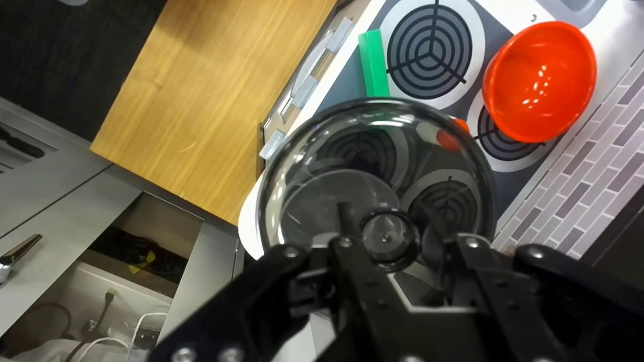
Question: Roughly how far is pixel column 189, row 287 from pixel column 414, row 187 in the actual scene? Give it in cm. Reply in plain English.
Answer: Straight-line distance, pixel column 189, row 287 to pixel column 414, row 187: 73.8 cm.

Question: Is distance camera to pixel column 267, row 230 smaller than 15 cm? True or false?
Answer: false

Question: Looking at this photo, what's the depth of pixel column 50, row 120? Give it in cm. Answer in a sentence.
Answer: The distance between the lens and pixel column 50, row 120 is 109.9 cm.

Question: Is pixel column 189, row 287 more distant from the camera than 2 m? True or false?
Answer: false

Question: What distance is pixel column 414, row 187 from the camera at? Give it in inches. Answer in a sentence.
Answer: Seen from the camera, pixel column 414, row 187 lies at a depth of 7.2 in.

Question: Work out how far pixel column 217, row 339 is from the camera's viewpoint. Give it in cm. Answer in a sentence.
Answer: The distance between the lens and pixel column 217, row 339 is 8.4 cm.

